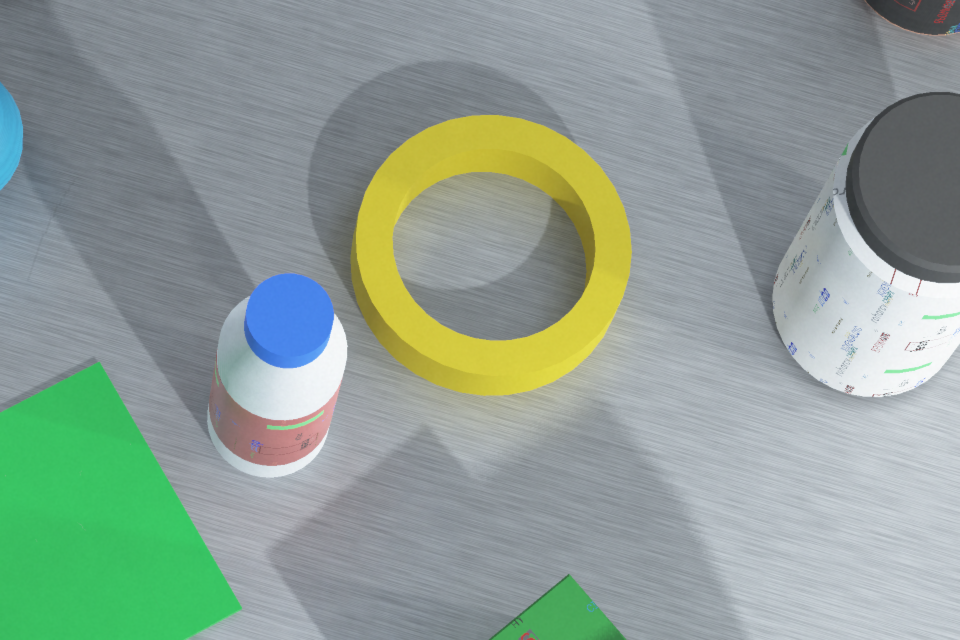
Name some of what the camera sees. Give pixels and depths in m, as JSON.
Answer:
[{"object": "bottle", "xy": [276, 377], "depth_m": 1.304}]

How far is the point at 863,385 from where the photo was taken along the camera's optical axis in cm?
141.4

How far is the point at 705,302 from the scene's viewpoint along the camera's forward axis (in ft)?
4.713

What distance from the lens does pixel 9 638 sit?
1361mm

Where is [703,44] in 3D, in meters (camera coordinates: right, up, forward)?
(0.087, 0.107, 1.471)

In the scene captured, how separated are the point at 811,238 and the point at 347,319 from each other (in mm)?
180

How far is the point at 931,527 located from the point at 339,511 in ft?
0.729

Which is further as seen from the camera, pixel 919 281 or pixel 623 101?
pixel 623 101

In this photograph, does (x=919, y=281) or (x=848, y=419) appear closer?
(x=919, y=281)

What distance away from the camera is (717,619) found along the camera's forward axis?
1.396 meters

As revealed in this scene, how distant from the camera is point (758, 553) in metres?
1.407

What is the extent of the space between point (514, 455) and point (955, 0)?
0.244 metres

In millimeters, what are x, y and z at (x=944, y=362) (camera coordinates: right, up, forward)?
(174, -16, 1422)

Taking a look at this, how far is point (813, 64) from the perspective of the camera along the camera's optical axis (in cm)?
147.4

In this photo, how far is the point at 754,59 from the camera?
147.2 cm

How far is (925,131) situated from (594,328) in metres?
0.157

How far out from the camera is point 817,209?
1357 mm
